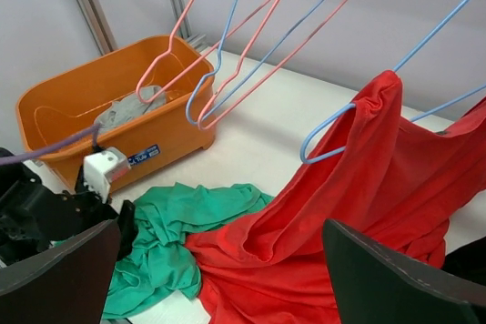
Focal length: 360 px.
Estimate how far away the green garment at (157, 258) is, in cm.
61.6
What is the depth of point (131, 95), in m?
0.814
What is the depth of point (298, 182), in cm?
35.0
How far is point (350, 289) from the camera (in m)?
0.119
